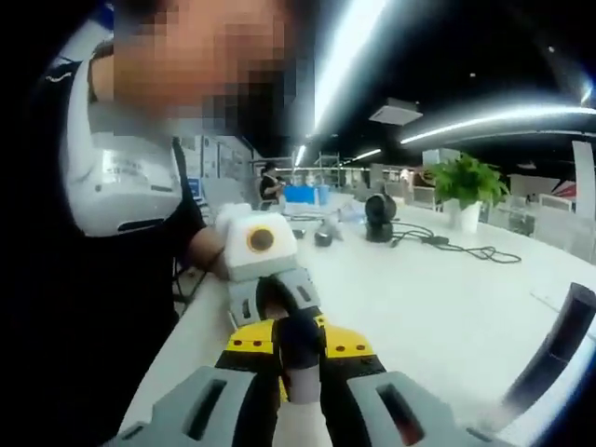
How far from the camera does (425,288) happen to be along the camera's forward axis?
284 mm

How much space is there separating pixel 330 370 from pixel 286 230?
0.511 ft

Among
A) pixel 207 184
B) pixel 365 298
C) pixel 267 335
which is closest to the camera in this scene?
pixel 267 335

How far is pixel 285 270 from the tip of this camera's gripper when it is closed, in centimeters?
9.2

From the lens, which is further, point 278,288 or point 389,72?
point 389,72

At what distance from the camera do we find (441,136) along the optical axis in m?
3.41

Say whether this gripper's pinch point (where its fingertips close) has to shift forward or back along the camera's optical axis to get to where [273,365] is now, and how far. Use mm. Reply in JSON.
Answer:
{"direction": "back", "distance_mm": 64}

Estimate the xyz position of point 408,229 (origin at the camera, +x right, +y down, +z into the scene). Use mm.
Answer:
(389, -1, 696)

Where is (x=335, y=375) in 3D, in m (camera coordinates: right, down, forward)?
(0.011, 0.055, 0.059)

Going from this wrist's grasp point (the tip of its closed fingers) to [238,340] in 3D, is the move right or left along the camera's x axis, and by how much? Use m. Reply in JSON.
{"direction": "left", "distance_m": 0.044}

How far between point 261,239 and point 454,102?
4240 mm

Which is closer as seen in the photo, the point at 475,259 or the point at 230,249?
the point at 230,249

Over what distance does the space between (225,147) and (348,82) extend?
263.6 cm

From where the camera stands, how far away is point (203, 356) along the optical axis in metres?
0.16

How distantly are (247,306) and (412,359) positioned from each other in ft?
0.57

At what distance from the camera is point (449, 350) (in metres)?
0.14

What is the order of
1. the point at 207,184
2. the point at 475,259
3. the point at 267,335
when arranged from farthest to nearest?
the point at 207,184
the point at 475,259
the point at 267,335

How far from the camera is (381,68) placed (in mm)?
2030

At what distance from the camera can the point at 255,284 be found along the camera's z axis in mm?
191

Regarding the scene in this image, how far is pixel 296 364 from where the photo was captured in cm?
9.6

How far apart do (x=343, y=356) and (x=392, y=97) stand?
406.0cm

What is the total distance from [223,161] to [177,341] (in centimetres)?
393.9

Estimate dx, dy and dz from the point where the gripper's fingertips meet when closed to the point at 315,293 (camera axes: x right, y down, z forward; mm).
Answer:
(-4, 7, 58)

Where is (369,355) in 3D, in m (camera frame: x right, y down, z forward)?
(0.027, 0.054, 0.070)

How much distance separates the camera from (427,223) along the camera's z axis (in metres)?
0.81

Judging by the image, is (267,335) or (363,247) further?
(363,247)

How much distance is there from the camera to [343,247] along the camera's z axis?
52.5 cm
